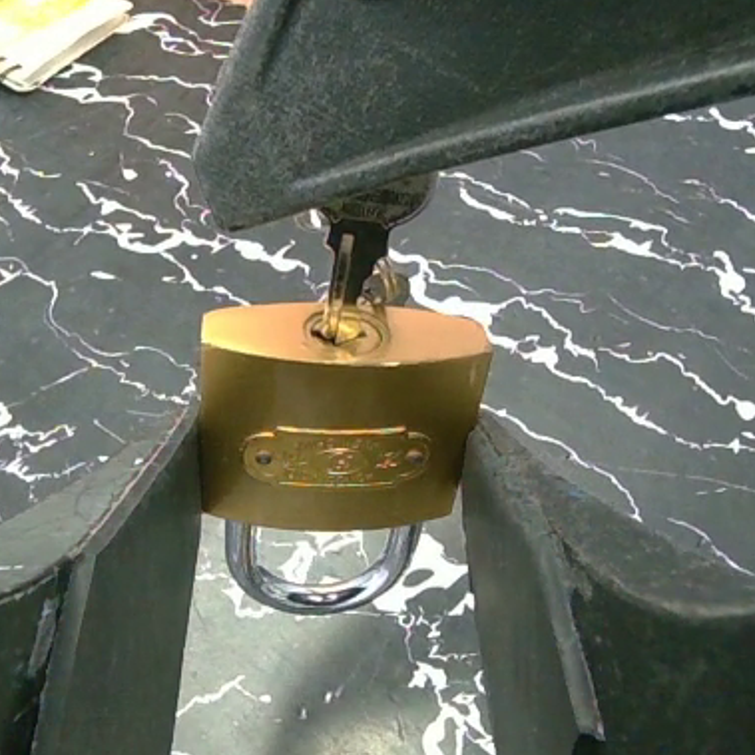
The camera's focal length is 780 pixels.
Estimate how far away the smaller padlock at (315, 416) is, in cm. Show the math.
Physical size ≈ 4.7 cm
Edge pixels: (202, 412), (475, 423)
Size in pixels = √((475 - 202)² + (423 - 412)²) = 273 px
Depth = focal length × physical size / size in pixels = 780 × 4.7 / 273 = 13.4 cm
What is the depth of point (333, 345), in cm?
12.9
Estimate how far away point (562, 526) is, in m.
0.091
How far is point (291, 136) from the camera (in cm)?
10.2
